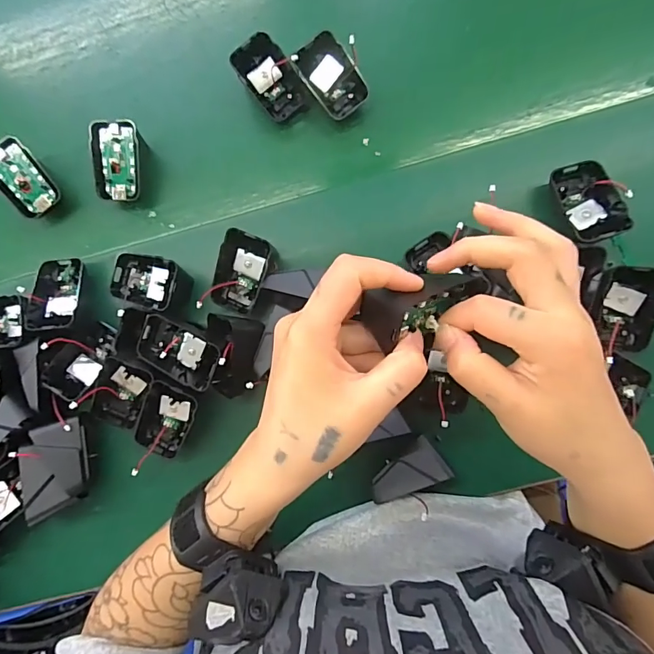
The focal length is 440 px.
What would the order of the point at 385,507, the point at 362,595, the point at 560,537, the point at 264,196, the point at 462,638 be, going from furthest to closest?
the point at 264,196, the point at 385,507, the point at 560,537, the point at 362,595, the point at 462,638

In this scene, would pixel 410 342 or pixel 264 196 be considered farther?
pixel 264 196

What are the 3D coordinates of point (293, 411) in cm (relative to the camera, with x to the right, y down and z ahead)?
(-1.8, 4.4, 23.0)

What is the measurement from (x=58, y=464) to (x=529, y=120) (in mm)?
516

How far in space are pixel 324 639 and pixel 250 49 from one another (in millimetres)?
440

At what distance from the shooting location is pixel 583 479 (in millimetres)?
240

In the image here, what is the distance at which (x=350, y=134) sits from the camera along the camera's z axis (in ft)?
1.37

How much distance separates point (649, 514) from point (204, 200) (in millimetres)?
411

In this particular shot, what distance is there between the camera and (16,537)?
1.300ft

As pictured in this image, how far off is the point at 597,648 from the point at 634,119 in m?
0.41

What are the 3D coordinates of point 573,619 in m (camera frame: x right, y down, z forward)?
(0.123, 0.145, 0.228)

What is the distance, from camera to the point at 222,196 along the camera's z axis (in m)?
0.42

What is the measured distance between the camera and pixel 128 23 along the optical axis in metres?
0.44

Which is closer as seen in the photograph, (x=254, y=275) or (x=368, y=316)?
(x=368, y=316)

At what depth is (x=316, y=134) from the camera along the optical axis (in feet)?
1.37

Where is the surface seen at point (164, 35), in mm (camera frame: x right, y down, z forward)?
(-164, -294, 433)

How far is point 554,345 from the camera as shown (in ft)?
0.70

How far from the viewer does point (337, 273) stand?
21.9 centimetres

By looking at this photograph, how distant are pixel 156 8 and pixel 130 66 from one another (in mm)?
69

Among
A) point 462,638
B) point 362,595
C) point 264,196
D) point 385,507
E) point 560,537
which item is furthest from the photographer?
point 264,196

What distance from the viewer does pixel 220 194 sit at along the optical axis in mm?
422

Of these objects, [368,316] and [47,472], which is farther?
[47,472]

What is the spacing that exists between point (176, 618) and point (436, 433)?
0.24 m
